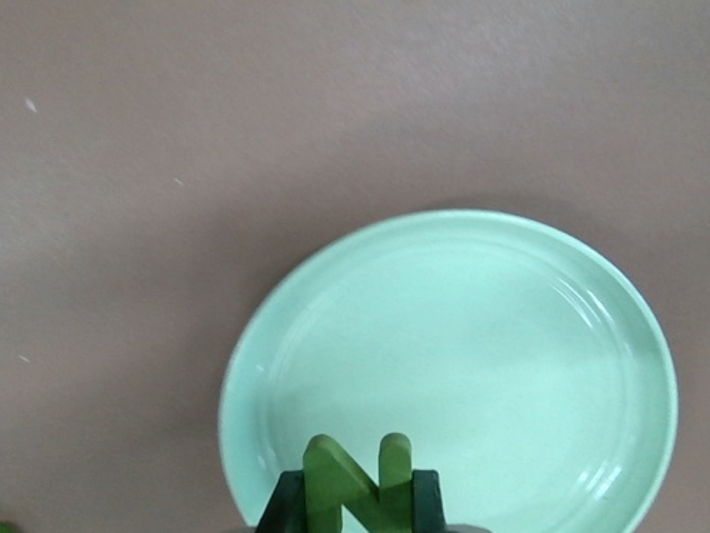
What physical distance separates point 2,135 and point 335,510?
20.3 centimetres

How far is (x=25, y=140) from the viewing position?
0.24 meters

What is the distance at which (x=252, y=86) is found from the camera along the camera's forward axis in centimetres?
23.0

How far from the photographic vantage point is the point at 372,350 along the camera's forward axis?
24.8cm

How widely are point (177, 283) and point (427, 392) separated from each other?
0.12m

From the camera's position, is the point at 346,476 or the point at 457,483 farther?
the point at 457,483

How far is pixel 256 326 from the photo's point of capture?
22.5 centimetres

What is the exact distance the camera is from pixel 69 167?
0.24 meters

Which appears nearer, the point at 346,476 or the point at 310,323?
the point at 346,476

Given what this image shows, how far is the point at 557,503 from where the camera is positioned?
0.26m

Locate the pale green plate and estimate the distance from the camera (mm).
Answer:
[506,353], 246 mm

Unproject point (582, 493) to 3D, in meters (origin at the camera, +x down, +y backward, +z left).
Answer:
(0.111, -0.255, -0.111)

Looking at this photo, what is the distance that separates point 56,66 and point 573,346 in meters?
0.25

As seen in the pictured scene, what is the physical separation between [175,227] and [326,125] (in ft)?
0.26

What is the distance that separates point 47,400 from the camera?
262 millimetres

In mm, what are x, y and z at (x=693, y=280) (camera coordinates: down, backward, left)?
(6, -241, -155)

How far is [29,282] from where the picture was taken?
25.0 centimetres
